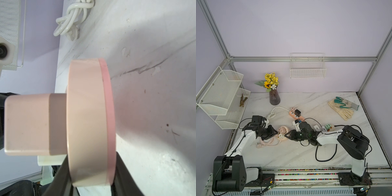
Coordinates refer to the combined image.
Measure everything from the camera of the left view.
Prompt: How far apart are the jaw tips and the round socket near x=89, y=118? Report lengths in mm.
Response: It's 48 millimetres.

